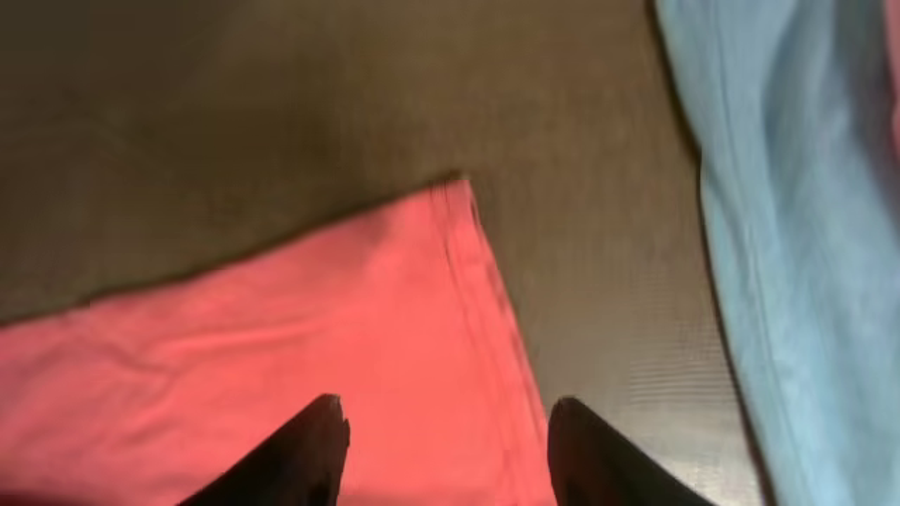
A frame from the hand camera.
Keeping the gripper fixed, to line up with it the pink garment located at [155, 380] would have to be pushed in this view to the right.
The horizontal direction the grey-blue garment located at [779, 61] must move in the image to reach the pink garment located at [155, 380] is left.
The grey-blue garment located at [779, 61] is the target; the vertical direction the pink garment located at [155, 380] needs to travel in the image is up.
